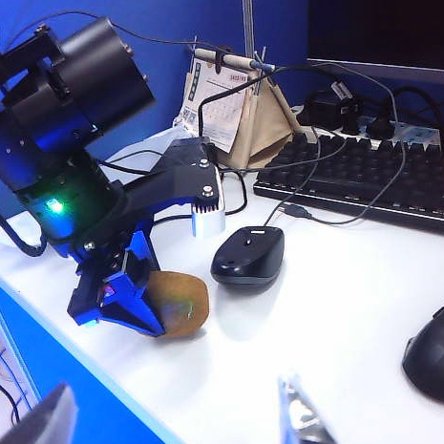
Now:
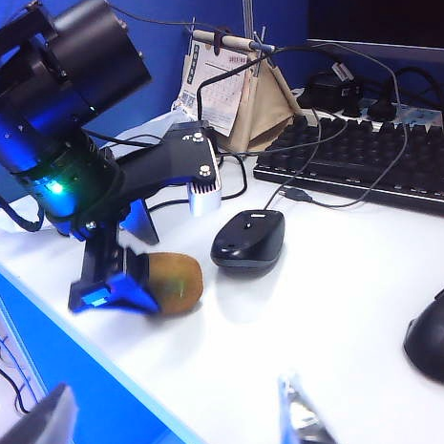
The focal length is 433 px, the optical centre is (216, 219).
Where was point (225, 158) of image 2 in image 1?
[226, 174]
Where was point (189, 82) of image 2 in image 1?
[190, 99]
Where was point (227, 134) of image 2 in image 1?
[228, 150]
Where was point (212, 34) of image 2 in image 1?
[213, 53]
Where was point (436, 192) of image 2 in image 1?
[435, 210]
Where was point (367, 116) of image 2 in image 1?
[365, 134]
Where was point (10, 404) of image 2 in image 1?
[6, 418]
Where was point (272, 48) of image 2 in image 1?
[272, 67]
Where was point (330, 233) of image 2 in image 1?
[330, 250]
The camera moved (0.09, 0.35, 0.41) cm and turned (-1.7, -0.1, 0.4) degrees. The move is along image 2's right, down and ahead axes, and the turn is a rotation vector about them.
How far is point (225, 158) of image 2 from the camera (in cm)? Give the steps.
Match in image 1: (226, 174)
Lens distortion: small
With the camera's turn undone = (226, 174) rotated by (1.7, 0.1, -0.4) degrees = (226, 161)
Disparity in y = 161 - 158 = 3 px, too small to triangulate
Depth by eye ≈ 64.0 cm
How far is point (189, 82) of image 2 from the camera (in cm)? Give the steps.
Match in image 1: (190, 99)
Lens distortion: small
With the camera's turn undone = (190, 99) rotated by (1.7, 0.1, -0.4) degrees = (190, 85)
Disparity in y = 85 - 82 = 3 px, too small to triangulate
Depth by eye ≈ 70.6 cm
